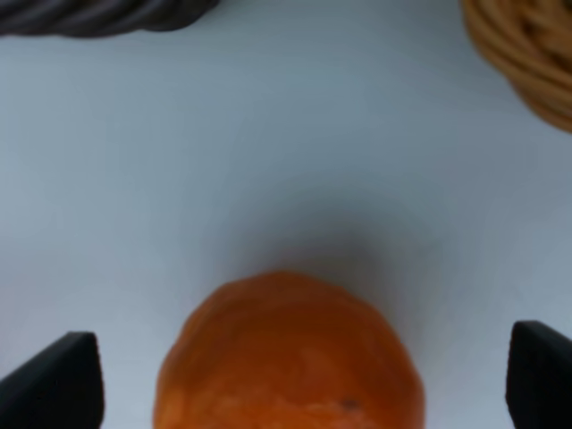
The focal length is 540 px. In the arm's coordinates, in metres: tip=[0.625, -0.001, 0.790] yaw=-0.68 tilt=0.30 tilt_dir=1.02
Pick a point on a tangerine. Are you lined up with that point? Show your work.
Tangerine: at (290, 357)
Spot straight below the gripper: (305, 343)
Gap right in the picture: about -0.004 m
Gap up in the picture: about -0.003 m
Picture right, in the arm's axes = (cos(yaw), sin(yaw)) = (cos(-0.68), sin(-0.68)) = (0.778, -0.629)
Picture up, in the arm's axes = (-sin(yaw), cos(yaw)) = (0.629, 0.778)
Move = gap right * picture right + gap up * picture up = -0.004 * (0.778, -0.629) + (-0.003) * (0.629, 0.778) = (-0.005, 0.000) m
Goal = tip + move = (0.625, -0.001) + (-0.005, 0.000) = (0.620, -0.001) m
Length of the move = sqrt((-0.005)^2 + 0.000^2) = 0.005 m
Lined up (within 0.02 m)? 0.005 < 0.02, so yes
